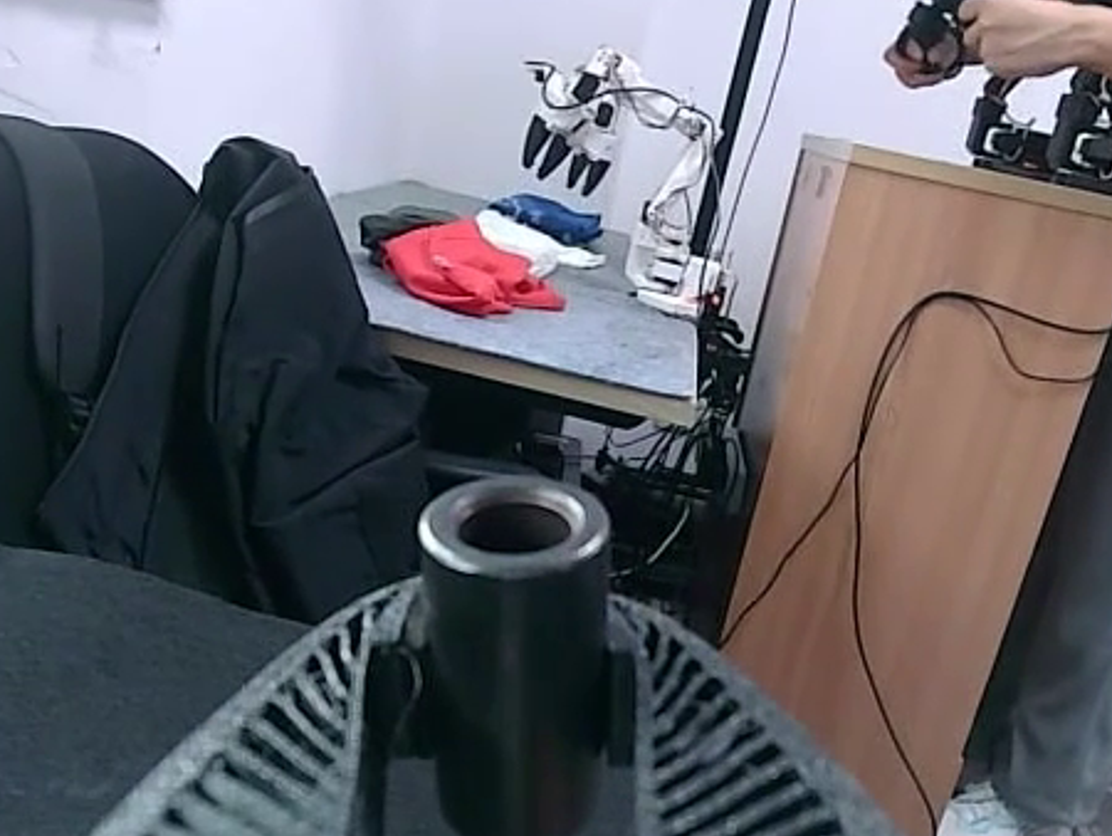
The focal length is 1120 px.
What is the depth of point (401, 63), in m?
2.162
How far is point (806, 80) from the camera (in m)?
2.074
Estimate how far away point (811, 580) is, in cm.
130.1
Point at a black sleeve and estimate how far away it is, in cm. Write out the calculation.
Position in the image: (515, 678)
Opposite edges: (428, 664), (606, 664)
Size in pixels = 606 − 428 = 178 px
Physical size ≈ 1.9 cm
Depth = focal length × physical size / size in pixels = 1120 × 1.9 / 178 = 12.0 cm
